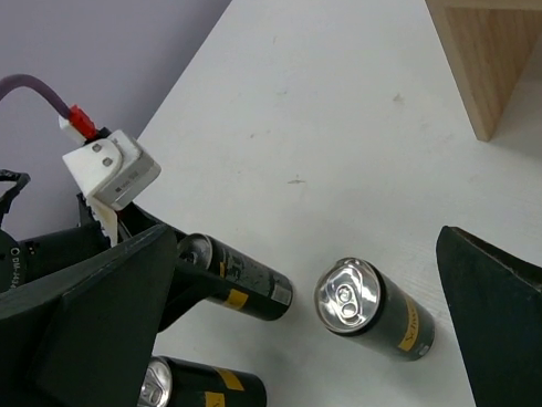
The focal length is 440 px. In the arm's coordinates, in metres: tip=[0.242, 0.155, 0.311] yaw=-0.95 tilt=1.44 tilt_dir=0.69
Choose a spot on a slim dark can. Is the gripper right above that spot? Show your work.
Slim dark can: at (361, 305)
Going straight down, the gripper lands at: (476, 365)
Offset right in the picture ≈ -0.045 m
Offset up in the picture ≈ 0.023 m
Picture right, in the arm's axes = (cos(yaw), sin(yaw)) = (cos(-0.95), sin(-0.95)) = (0.582, -0.813)
Picture up, in the arm's axes = (-sin(yaw), cos(yaw)) = (0.813, 0.582)
Move = offset right × picture right + offset up × picture up = -0.045 × (0.582, -0.813) + 0.023 × (0.813, 0.582) = (-0.007, 0.050) m
Goal = tip + move = (0.242, 0.155) + (-0.007, 0.050) = (0.235, 0.205) m
Distance to move = √((-0.007)² + 0.050²) = 0.050 m
Lined up (within 0.02 m)? 0.050 ≥ 0.02, so no
